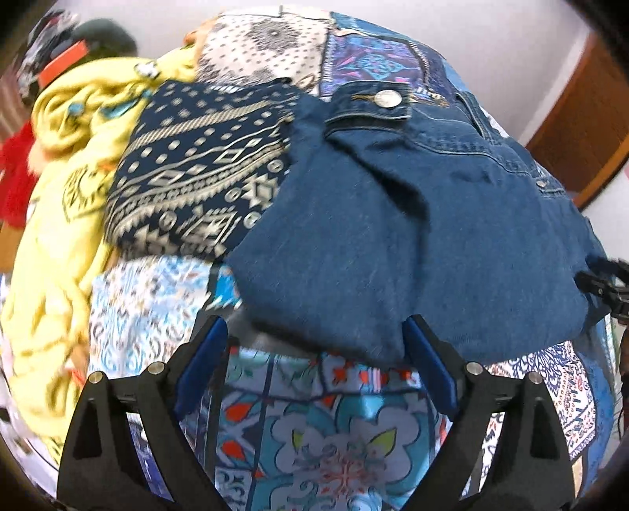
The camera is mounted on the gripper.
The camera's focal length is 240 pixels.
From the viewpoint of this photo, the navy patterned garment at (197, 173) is 18 centimetres away.
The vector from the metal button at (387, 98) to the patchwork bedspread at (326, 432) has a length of 21 centimetres.
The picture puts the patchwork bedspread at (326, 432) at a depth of 11 centimetres.
